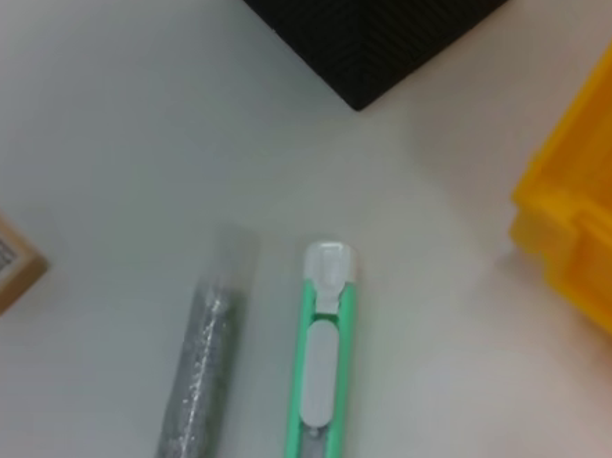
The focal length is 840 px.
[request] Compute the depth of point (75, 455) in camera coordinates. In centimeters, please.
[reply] 23.0
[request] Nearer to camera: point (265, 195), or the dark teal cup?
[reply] Not in frame
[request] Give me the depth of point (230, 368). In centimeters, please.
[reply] 23.7
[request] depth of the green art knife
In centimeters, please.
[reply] 22.0
